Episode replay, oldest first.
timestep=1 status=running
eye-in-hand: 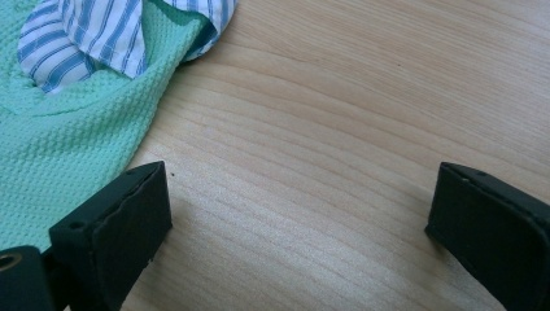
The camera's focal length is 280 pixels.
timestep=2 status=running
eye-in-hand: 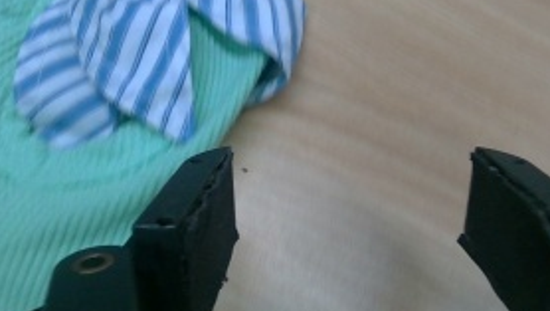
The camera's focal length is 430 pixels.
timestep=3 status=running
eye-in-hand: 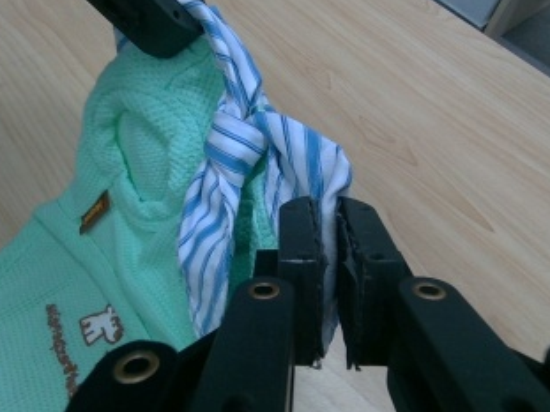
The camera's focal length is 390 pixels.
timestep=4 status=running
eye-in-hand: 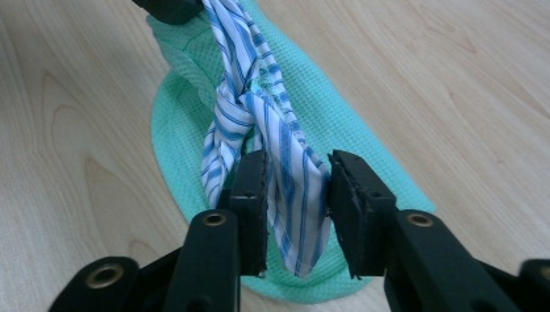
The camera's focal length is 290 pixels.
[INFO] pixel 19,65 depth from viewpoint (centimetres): 18.6
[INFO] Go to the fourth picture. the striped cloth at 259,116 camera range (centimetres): 9.5
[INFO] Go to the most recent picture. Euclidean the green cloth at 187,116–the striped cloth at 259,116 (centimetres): 9.5
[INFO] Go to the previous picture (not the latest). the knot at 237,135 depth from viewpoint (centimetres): 10.2
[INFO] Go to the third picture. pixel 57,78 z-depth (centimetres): 31.5
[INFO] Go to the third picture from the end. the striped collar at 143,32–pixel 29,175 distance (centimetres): 5.3
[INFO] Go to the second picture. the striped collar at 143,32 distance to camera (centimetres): 13.5
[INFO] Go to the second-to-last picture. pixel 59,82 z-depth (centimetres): 31.3
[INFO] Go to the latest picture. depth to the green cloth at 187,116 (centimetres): 17.5
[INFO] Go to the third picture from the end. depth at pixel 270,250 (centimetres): 12.9
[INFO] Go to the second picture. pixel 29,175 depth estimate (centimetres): 13.2
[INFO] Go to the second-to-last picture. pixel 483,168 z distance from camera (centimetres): 28.7
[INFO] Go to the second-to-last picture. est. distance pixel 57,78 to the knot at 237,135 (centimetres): 28.2
